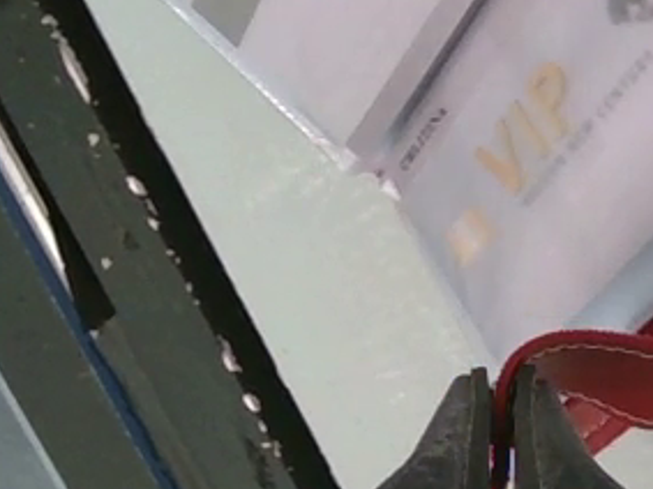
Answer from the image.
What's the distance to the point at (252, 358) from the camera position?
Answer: It's about 28.0 centimeters away.
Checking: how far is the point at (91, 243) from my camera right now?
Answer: The point at (91, 243) sits about 30.8 centimeters away.
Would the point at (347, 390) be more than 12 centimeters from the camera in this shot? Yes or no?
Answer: yes
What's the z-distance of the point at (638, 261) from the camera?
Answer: Somewhere near 15.2 centimeters.
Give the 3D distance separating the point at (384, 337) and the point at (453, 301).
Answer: It's about 2.6 centimeters.
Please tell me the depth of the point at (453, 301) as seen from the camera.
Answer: It's roughly 22.4 centimeters from the lens.
